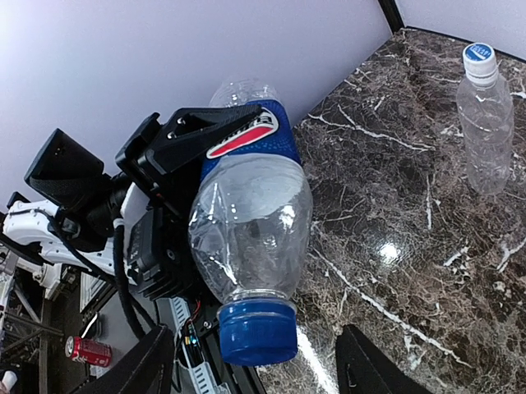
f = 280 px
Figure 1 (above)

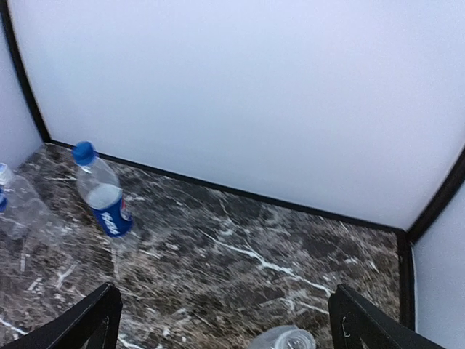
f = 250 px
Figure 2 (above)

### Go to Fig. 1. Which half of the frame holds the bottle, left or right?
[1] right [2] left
1

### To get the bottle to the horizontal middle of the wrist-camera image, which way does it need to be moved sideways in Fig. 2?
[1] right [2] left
1

